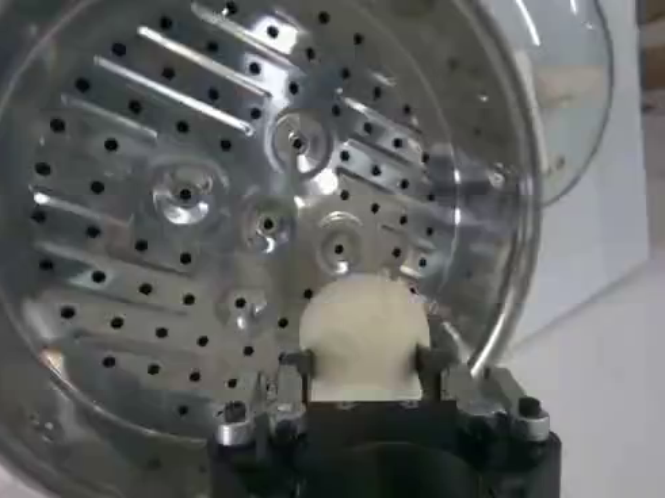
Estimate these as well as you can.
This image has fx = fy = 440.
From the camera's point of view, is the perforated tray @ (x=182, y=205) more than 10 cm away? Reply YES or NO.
YES.
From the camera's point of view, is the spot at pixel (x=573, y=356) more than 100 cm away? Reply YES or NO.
NO.
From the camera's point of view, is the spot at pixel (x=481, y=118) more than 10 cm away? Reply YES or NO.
YES.
